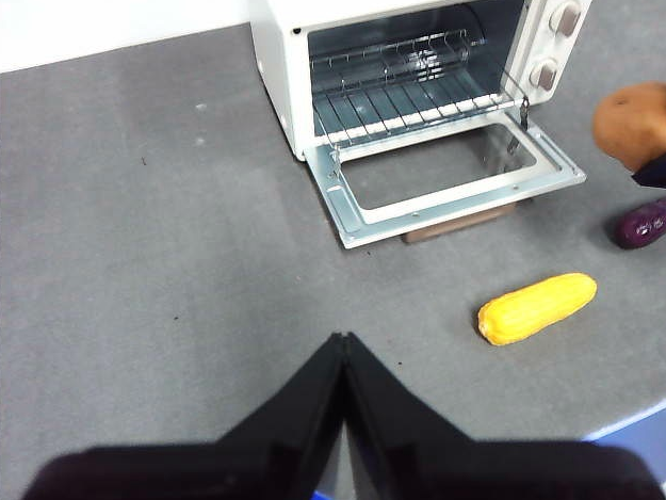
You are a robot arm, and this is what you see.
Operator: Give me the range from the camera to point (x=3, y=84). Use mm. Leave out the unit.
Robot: 743
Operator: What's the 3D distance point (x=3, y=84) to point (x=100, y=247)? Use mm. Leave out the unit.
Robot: 386
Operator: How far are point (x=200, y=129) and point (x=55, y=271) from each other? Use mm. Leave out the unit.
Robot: 261
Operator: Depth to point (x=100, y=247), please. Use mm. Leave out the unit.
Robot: 561
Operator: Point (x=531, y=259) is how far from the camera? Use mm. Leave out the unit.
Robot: 537
